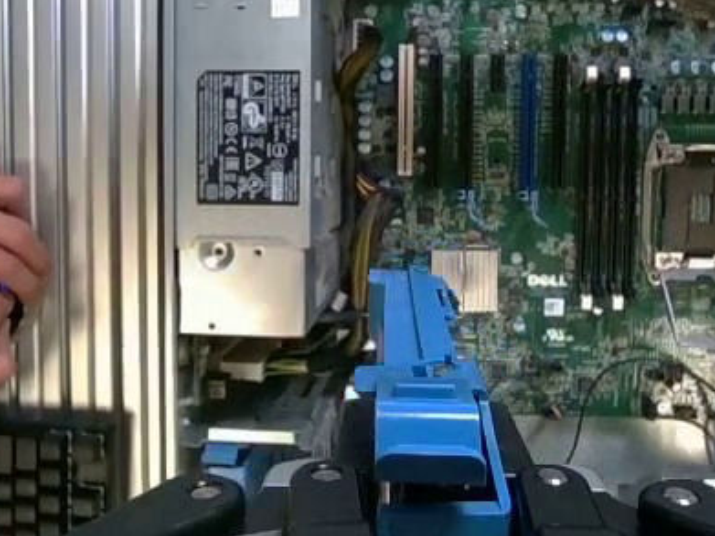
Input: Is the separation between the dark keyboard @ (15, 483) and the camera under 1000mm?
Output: yep
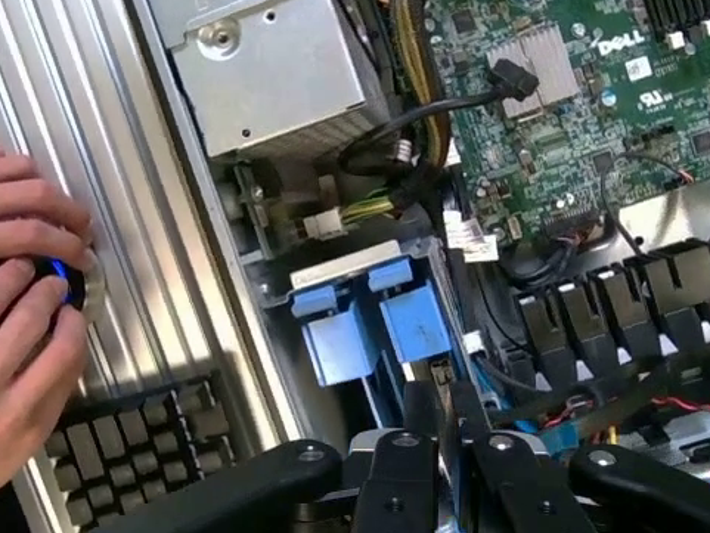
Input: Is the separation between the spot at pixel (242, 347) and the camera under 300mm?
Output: nope
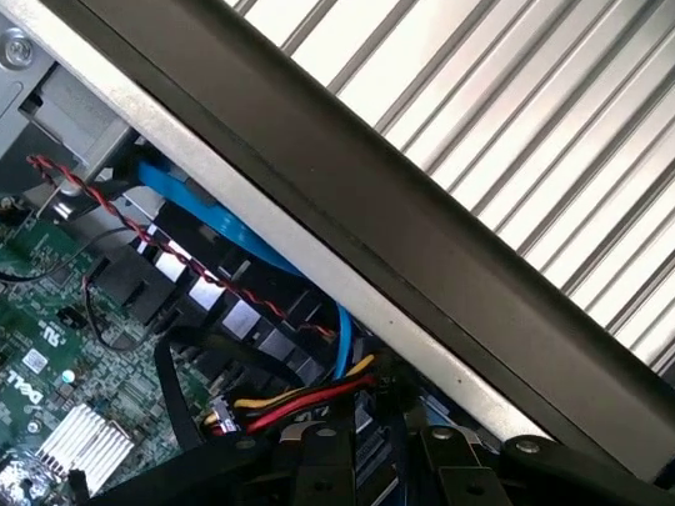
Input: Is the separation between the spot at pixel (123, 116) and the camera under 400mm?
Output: yep
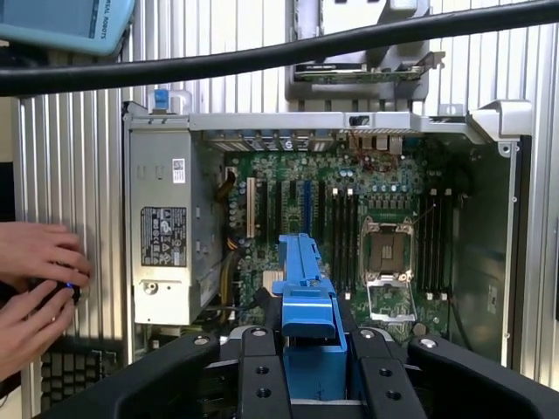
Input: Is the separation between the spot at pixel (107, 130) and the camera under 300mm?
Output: nope
